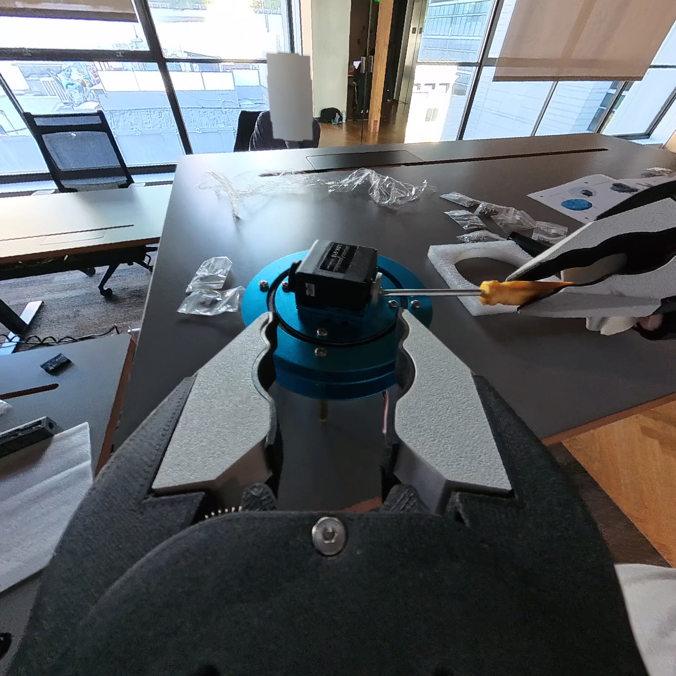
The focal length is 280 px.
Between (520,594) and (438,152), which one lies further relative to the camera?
(438,152)

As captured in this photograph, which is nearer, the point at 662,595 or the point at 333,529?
the point at 333,529

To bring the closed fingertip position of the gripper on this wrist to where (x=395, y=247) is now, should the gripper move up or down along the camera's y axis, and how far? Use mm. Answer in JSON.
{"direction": "up", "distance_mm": 105}

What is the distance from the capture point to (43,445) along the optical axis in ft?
2.11

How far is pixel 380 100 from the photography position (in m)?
3.85

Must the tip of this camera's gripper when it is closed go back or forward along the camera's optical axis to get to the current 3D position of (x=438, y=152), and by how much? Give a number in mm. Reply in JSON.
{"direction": "forward", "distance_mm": 539}

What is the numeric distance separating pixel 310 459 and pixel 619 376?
0.26m

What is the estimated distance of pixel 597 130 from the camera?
423.1cm

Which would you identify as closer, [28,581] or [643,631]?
[643,631]

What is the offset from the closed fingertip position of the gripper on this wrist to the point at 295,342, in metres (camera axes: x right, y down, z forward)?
(-0.022, 0.017, 0.001)

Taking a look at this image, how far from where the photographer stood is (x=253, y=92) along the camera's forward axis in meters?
2.85

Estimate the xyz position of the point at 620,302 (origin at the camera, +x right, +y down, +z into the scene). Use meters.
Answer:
(0.162, -0.020, 0.163)

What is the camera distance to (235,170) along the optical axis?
0.56 metres

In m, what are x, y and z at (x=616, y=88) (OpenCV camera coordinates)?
(3.807, -3.413, 3.875)

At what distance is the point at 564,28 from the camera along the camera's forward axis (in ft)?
10.06

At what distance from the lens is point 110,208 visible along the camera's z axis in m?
1.60

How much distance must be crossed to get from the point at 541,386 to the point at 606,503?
4.994ft

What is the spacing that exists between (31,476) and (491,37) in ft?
16.09

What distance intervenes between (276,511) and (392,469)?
0.114ft

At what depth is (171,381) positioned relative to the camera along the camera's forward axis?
22.4 cm

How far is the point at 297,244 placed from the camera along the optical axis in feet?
1.23

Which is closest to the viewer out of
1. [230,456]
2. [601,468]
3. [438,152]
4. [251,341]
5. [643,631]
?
[230,456]

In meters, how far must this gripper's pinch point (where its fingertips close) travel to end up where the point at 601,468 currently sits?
1.77

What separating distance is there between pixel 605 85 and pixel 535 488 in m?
6.21

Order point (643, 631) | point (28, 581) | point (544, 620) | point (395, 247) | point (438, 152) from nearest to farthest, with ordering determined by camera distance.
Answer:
point (544, 620) → point (643, 631) → point (395, 247) → point (28, 581) → point (438, 152)

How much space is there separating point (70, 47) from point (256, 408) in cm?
388.4

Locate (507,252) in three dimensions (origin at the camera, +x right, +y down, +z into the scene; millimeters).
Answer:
(209, -106, 350)
